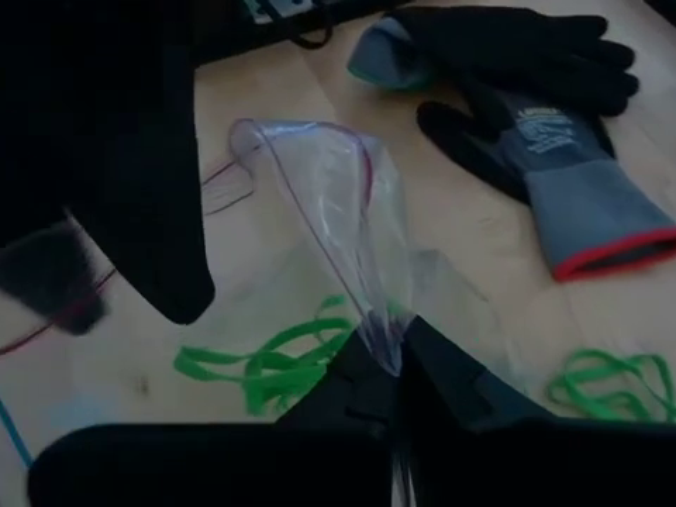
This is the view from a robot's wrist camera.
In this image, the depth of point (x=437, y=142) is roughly 32.6 cm.
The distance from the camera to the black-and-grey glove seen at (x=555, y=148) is 30.5 cm.
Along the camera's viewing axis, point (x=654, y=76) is 35.3 cm out.
